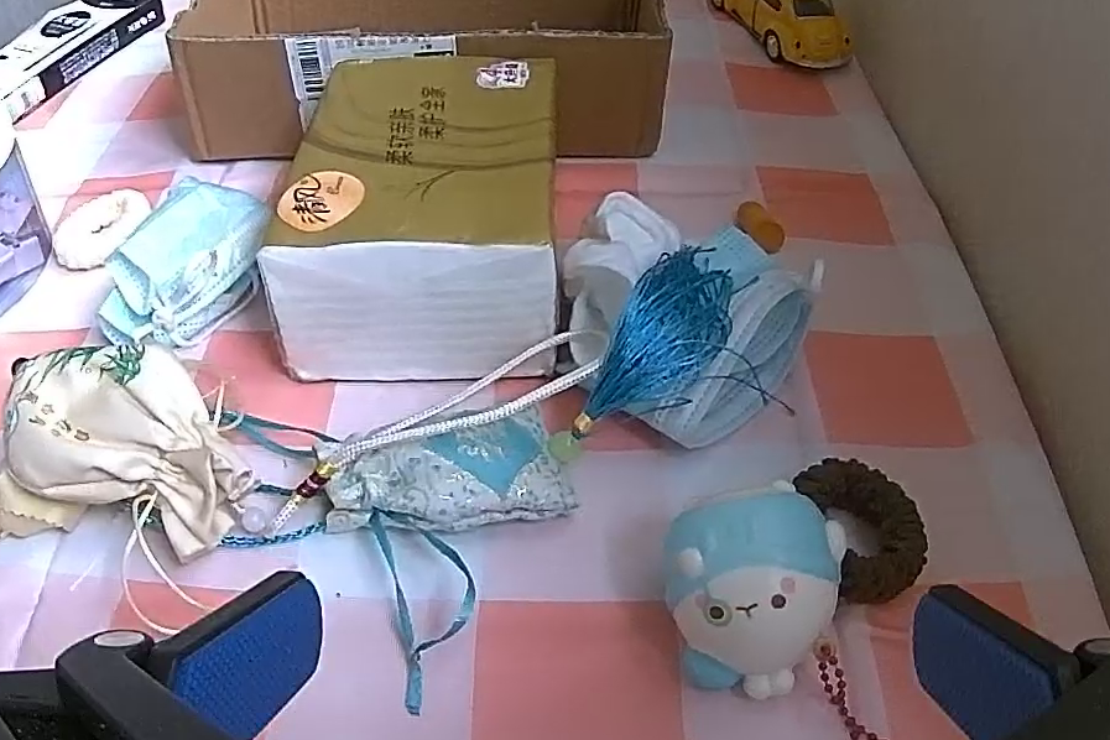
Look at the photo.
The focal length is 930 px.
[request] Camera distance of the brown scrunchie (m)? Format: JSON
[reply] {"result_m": 0.276}
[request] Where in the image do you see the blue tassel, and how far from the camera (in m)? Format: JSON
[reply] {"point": [672, 329], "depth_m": 0.284}
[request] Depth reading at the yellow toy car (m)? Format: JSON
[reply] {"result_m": 0.497}
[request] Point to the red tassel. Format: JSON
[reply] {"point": null}
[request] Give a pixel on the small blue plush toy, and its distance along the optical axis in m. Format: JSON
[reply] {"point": [751, 589], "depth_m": 0.218}
